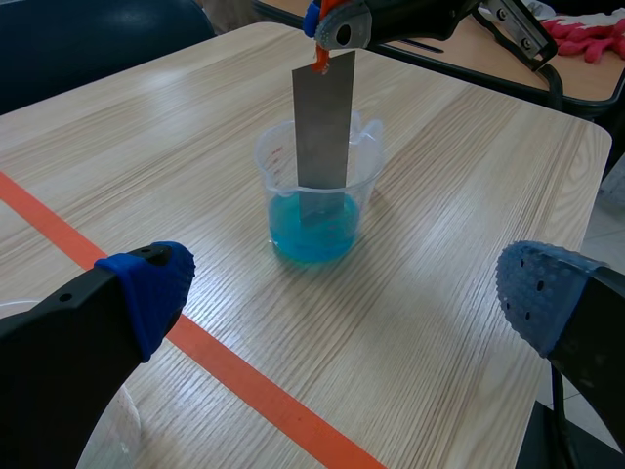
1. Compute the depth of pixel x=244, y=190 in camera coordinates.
Around 37.9 cm.
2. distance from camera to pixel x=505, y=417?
Around 24.1 cm.
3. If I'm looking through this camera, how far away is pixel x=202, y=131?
Around 44.5 cm.
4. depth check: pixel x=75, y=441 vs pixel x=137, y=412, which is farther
Pixel x=137, y=412.
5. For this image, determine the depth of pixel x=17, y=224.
Around 33.7 cm.
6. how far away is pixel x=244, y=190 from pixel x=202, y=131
Around 12.0 cm.
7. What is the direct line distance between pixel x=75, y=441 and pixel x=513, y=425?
Around 24.8 cm.
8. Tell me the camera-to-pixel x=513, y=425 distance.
Around 23.8 cm.
